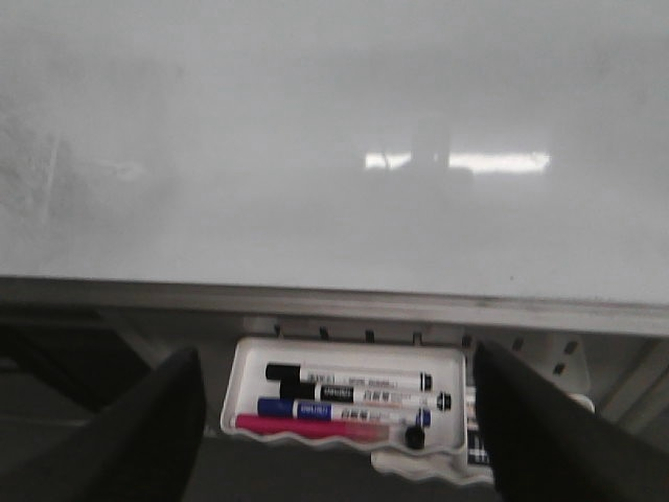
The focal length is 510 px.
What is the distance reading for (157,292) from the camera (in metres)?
0.332

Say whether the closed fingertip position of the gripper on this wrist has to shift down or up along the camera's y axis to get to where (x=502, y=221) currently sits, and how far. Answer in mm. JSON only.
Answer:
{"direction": "up", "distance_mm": 42}

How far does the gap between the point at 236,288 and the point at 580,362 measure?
28.9 cm

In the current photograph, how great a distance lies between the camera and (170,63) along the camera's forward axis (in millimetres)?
298

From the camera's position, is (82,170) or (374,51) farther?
(82,170)

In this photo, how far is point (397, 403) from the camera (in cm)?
42.3

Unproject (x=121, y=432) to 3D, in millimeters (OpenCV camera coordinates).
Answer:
(-33, 29, 78)

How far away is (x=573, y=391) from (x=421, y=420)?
0.505 ft

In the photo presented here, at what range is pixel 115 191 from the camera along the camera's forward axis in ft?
1.062

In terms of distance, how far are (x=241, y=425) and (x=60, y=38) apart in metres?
0.313

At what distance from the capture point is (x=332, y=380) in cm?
44.0

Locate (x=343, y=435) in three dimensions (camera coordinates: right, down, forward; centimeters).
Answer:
(0.4, 15.9, 41.7)

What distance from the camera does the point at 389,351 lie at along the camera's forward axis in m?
0.442

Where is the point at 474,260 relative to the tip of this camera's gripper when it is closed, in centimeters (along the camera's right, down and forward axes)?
(7.7, -2.0, 17.6)

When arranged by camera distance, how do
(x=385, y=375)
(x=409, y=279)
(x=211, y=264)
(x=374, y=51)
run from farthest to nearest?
(x=385, y=375) > (x=211, y=264) > (x=409, y=279) > (x=374, y=51)

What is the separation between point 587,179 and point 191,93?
22.6cm

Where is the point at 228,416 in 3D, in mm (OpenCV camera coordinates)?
(-93, 149, 435)

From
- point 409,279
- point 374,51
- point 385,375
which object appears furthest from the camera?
point 385,375

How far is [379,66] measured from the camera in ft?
0.911

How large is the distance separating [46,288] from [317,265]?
0.617 ft

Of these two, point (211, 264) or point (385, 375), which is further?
point (385, 375)

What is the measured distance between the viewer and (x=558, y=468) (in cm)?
7.2

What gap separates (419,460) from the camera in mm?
422

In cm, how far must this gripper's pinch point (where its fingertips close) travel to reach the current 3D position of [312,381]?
33.8

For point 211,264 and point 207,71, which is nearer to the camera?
point 207,71

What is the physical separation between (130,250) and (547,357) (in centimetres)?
33.2

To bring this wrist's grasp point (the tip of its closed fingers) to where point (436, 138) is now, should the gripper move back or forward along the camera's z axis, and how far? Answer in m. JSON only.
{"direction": "forward", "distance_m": 0.164}
